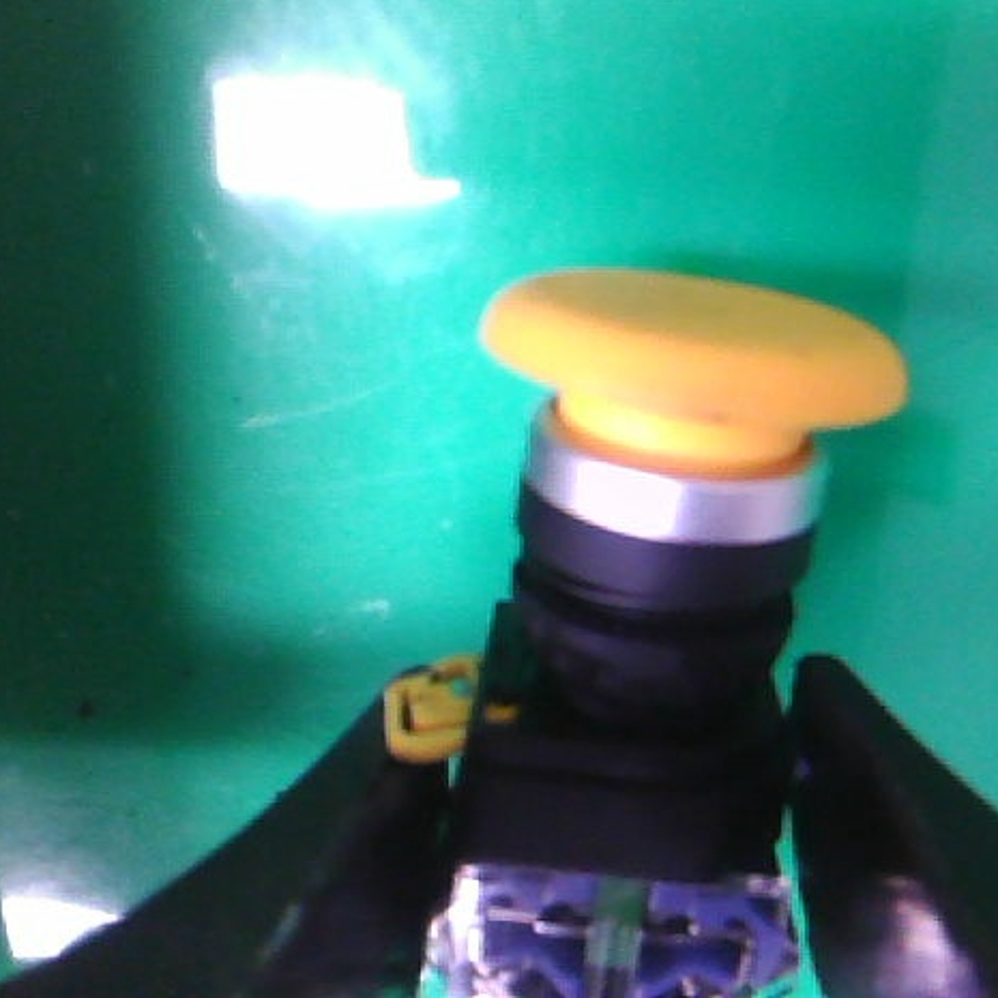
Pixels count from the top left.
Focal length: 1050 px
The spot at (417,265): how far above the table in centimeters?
about 0.0 centimeters
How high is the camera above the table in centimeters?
about 12.1 centimeters
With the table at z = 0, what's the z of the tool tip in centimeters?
about 2.2 centimeters
